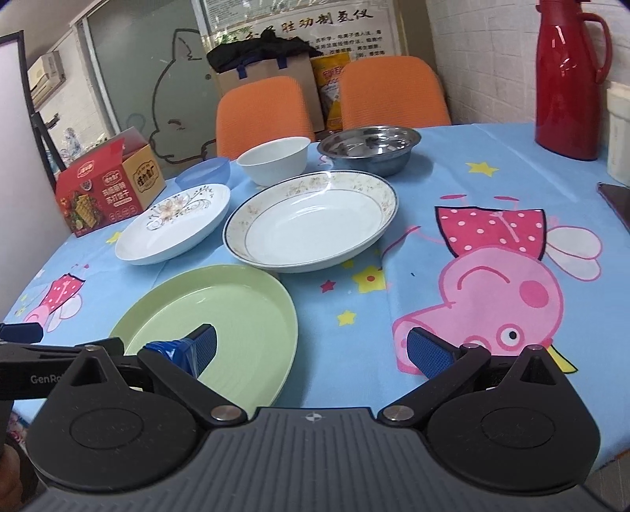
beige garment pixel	no beige garment in view
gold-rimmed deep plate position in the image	(311,225)
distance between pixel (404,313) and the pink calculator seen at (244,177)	no pink calculator in this image
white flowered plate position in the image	(173,225)
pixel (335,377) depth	17 cm
